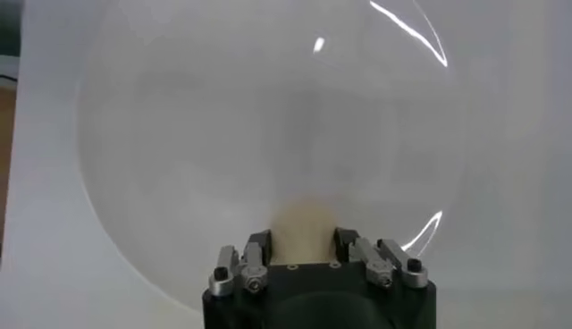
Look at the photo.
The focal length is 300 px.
The plate @ 269,116 lies at roughly 253 mm from the camera.
The range from the camera to pixel 121,130 is 228 mm.
The depth at pixel 353,147 is 263 mm.
The straight-line distance between the plate @ 269,116 and pixel 355,89 is 81 mm.
